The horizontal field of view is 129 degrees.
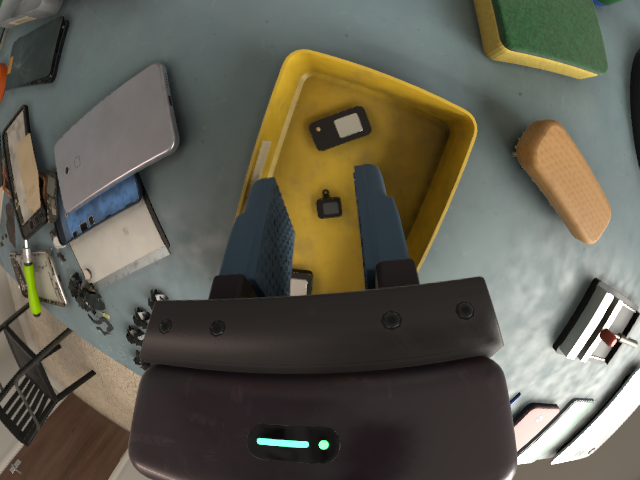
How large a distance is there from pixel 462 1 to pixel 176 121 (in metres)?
0.212

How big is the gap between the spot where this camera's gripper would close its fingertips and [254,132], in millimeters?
74

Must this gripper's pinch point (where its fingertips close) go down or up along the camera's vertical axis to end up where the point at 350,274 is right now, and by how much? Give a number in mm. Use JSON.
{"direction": "down", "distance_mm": 40}

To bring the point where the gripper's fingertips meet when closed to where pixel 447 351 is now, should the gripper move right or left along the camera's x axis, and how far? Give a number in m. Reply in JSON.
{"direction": "right", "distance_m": 0.027}

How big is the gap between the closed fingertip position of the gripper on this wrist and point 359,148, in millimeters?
53

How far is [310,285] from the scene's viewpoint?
18.6 centimetres

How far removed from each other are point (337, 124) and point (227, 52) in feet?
0.295

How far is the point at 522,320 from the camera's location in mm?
189

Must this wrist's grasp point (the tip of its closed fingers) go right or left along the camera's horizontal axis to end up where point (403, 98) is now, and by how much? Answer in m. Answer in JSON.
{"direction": "right", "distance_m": 0.045}

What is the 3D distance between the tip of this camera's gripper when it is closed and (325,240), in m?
0.053

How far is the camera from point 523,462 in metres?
0.255

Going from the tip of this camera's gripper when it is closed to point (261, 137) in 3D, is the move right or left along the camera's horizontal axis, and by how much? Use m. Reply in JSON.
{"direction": "left", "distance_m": 0.029}

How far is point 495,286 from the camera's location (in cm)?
18.2

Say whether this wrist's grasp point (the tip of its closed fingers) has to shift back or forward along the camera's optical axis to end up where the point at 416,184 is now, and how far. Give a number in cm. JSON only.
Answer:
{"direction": "forward", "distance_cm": 3.3}

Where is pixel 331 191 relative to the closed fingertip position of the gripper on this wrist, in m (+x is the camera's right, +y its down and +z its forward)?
(0.006, -0.012, 0.040)

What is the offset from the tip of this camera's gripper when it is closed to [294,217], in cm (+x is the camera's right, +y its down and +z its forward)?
(-1.7, 0.3, 4.8)

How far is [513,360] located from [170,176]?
325 millimetres

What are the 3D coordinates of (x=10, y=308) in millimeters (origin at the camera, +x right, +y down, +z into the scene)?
(-2428, 537, 1213)

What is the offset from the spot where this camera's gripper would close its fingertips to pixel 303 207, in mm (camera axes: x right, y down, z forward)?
(-11, -3, 45)

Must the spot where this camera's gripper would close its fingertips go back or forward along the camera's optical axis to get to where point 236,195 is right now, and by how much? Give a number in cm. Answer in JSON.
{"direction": "forward", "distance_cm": 5.0}
